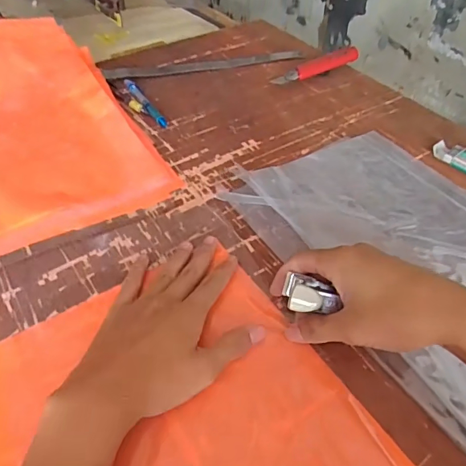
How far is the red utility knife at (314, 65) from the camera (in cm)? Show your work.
Opposite edges: (271, 83), (358, 50)
True size across the line of sight: about 13.9 cm
Apparent size = sqrt((358 - 271)^2 + (83 - 50)^2) = 93 px
Focal length: about 430 px
Distance from the camera = focal length * true size / apparent size = 430 * 13.9 / 93 = 64.3 cm
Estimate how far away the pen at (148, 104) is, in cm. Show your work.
Opposite edges: (124, 79), (166, 127)
True size across the line of sight: about 8.6 cm
Apparent size = sqrt((166 - 124)^2 + (127 - 79)^2) = 64 px
Distance from the camera = focal length * true size / apparent size = 430 * 8.6 / 64 = 57.8 cm
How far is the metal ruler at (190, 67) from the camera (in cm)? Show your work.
Opposite edges: (104, 75), (302, 56)
True size across the line of sight: about 30.9 cm
Apparent size = sqrt((302 - 104)^2 + (75 - 56)^2) = 199 px
Distance from the camera = focal length * true size / apparent size = 430 * 30.9 / 199 = 66.8 cm
